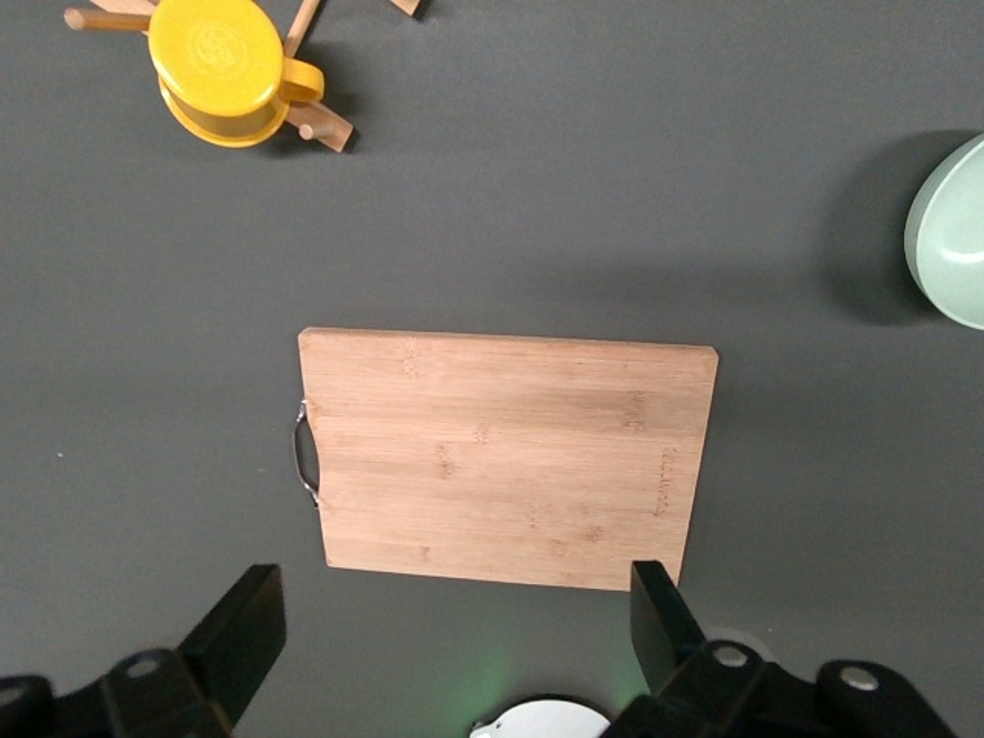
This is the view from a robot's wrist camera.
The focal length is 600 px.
The axial distance from the jaws to the wooden cutting board located at (483, 457) is 337 mm.
